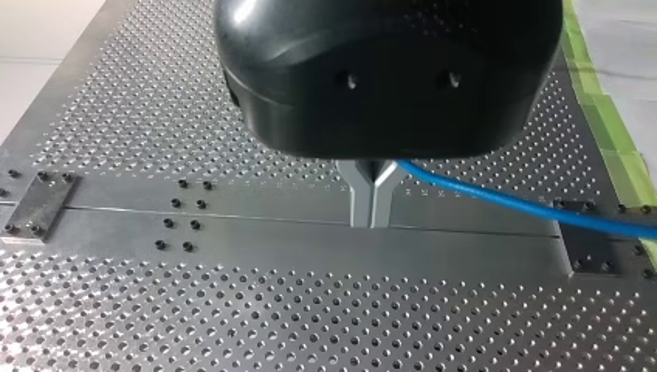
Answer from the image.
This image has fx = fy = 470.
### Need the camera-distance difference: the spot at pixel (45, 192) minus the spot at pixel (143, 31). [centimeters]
-23.0

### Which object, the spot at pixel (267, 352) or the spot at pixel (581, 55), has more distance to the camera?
spot at pixel (581, 55)

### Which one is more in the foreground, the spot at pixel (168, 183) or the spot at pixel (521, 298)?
spot at pixel (521, 298)

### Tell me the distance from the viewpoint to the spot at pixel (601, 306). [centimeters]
48.1

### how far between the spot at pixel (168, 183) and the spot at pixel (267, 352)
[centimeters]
25.4

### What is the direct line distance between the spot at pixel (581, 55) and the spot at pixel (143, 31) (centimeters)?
72.2

